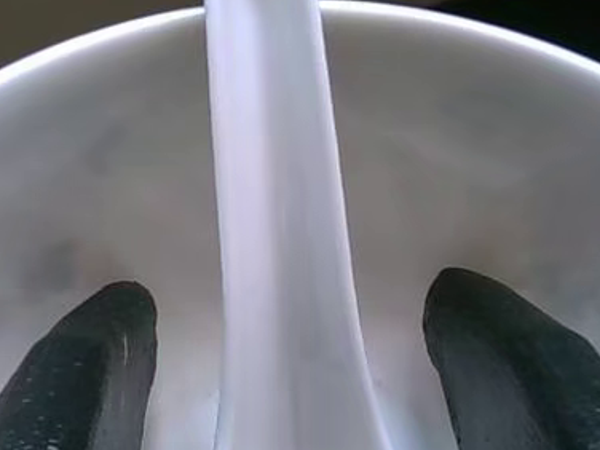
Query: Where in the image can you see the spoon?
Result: (x=275, y=311)
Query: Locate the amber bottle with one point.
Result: I can't answer that: there isn't an amber bottle in the photo.
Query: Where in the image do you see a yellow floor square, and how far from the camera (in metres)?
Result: No yellow floor square in view, so I can't say.
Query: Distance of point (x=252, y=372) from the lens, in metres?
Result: about 0.093 meters
